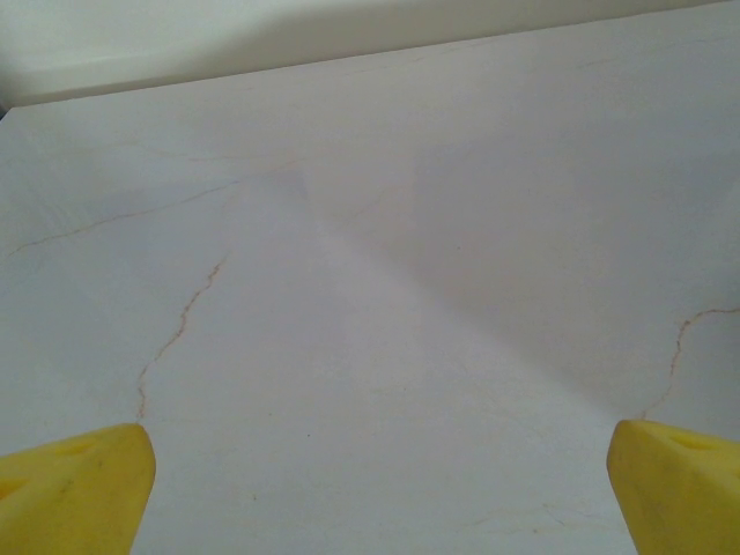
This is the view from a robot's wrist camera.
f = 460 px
1. Report the depth value at point x=561, y=487.
approx. 15.2cm
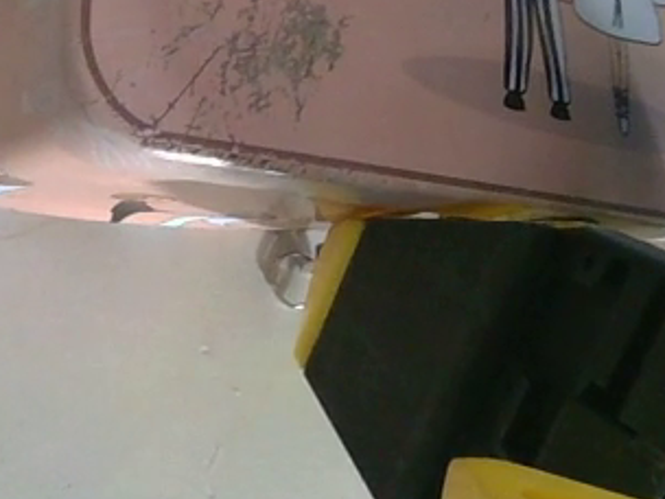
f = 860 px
2. Report the depth value at point x=421, y=430.
approx. 15.5cm
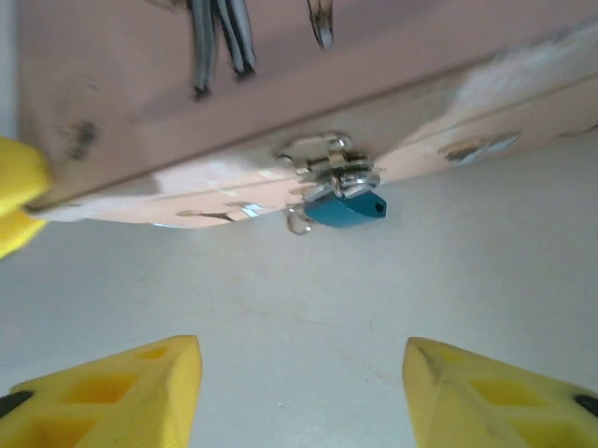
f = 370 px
3. Report the depth value at the pink box at x=139, y=112.
approx. 11.5cm
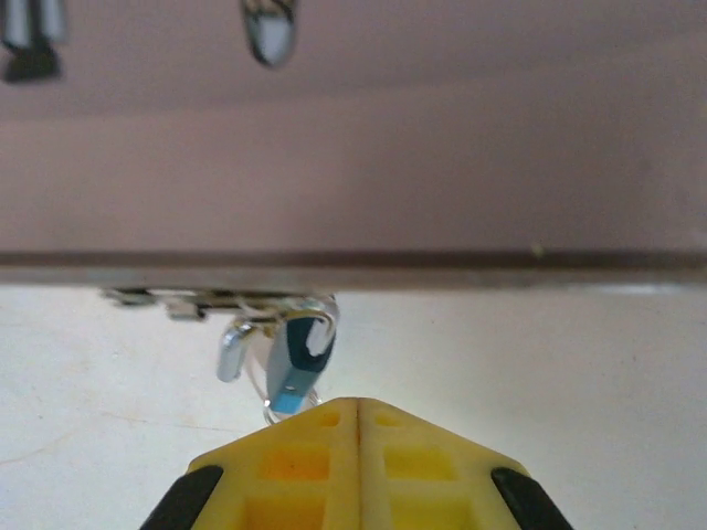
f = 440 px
4. Report the depth value at point x=152, y=435.
approx. 13.3cm
